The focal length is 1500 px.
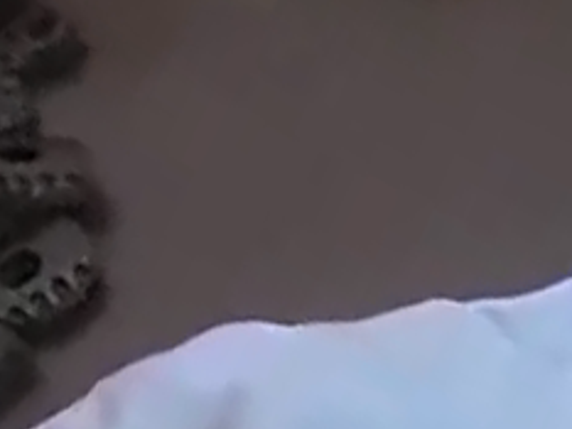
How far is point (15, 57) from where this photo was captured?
0.283 m

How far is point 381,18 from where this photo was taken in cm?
35.3

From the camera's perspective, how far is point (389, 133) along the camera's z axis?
357mm

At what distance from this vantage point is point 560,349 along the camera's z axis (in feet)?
0.807

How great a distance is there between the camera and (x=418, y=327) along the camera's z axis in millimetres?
248

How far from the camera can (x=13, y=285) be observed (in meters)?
0.262

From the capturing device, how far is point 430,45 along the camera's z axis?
0.358 metres

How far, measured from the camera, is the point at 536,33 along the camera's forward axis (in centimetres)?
36.6
